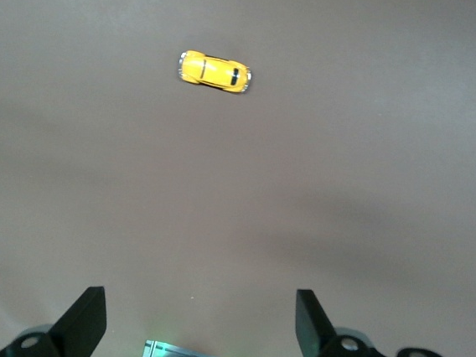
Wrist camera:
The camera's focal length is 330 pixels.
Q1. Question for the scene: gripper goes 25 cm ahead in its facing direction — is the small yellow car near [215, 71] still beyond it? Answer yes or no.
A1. yes

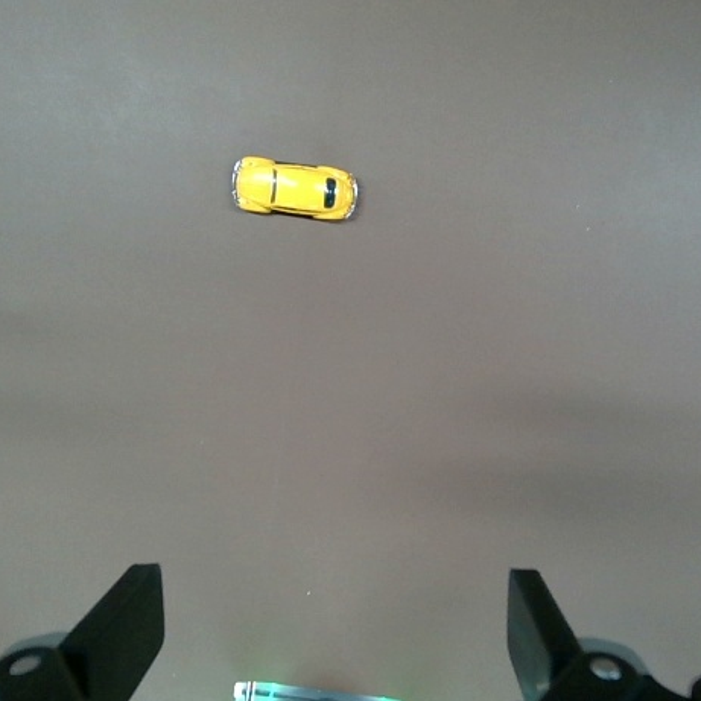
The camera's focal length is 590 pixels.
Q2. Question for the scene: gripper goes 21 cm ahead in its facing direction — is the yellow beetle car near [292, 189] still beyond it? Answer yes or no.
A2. yes

